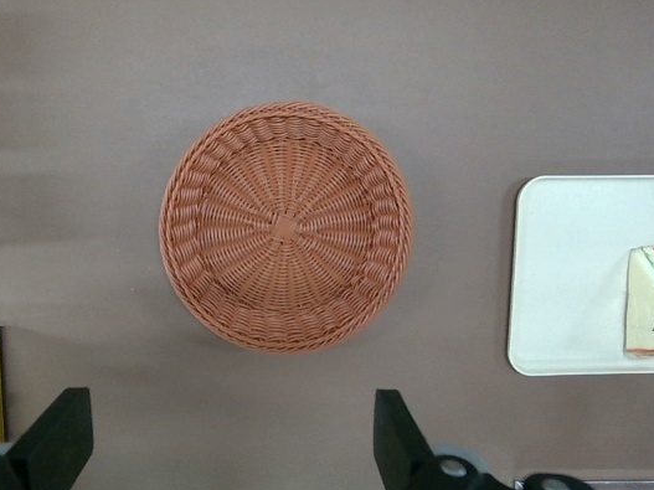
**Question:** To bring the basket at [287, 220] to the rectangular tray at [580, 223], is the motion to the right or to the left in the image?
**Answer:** right

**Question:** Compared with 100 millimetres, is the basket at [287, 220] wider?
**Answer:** yes

